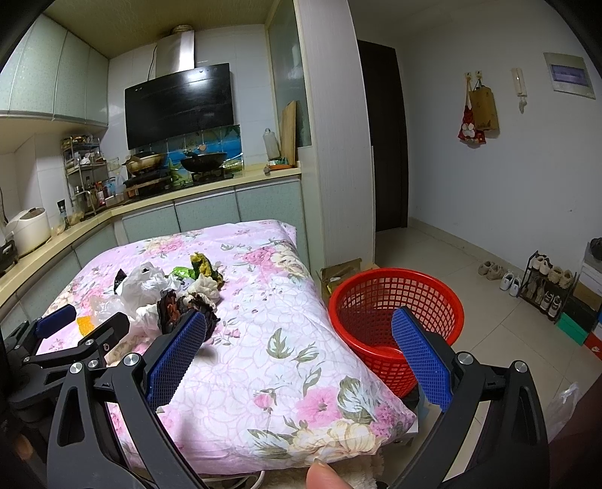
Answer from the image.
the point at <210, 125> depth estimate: 142.0 centimetres
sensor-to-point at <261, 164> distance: 172.3 centimetres
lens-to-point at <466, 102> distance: 119.7 centimetres
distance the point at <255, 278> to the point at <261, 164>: 153.2 centimetres
